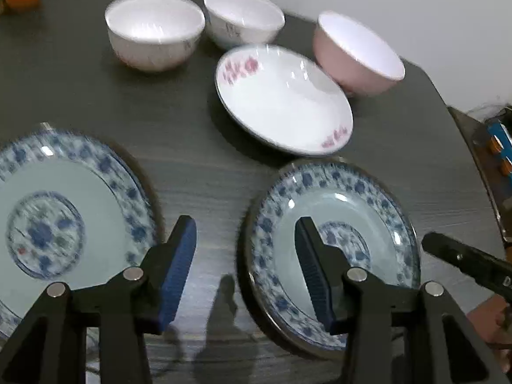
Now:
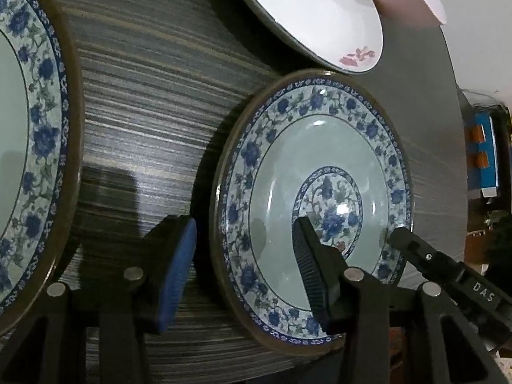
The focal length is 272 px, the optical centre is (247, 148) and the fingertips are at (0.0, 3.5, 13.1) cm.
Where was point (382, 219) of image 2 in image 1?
[388, 250]
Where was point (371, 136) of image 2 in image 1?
[361, 192]
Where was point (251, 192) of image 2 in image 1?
[273, 249]
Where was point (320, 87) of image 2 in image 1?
[307, 170]
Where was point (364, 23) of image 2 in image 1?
[336, 107]
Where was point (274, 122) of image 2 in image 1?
[278, 203]
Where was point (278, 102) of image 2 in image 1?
[278, 189]
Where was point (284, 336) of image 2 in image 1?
[318, 343]
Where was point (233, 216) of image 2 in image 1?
[262, 263]
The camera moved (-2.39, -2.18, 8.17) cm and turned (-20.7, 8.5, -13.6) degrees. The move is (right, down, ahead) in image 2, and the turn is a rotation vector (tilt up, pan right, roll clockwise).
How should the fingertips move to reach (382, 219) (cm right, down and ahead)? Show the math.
In image 1: (388, 250)
Lens distortion: large, but it mostly cancels out here
With the camera's turn undone = (388, 250) rotated by (20.7, -8.5, 13.6) degrees = (319, 167)
Parallax in x = 319 − 382 = -63 px
Pixels from centre = 319 − 247 = 72 px
Depth = (focal length × move right − pixels from centre × move ahead) / parallax = (272 × (-2.39) − 72 × 8.17) / (-63) = (-650.08 − 588.24) / (-63) = -1238.32 / (-63) = 19.7 cm
Right of the camera ≈ 11.1 cm
Down from the camera ≈ 5.9 cm
From the fingertips = (right, down, depth) − fingertips = (11.1, 5.9, 19.7) − (0.0, 3.5, 13.1) = (11.1, 2.4, 6.6) cm
Would closing now pinch that exact spot? no
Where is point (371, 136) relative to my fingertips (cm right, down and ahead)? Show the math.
In image 1: (361, 192)
Lens distortion: small
With the camera's turn undone = (361, 192) rotated by (20.7, -8.5, 13.6) degrees = (314, 113)
Parallax in x = 314 − 371 = -57 px
Pixels from centre = 314 − 247 = 67 px
Depth = (focal length × move right − pixels from centre × move ahead) / parallax = (272 × (-2.39) − 67 × 8.17) / (-57) = (-650.08 − 547.39) / (-57) = -1197.47 / (-57) = 21.0 cm
Right of the camera ≈ 10.5 cm
Down from the camera ≈ -1.0 cm
From the fingertips = (right, down, depth) − fingertips = (10.5, -1.0, 21.0) − (0.0, 3.5, 13.1) = (10.5, -4.5, 7.9) cm
Would closing now pinch that exact spot? no
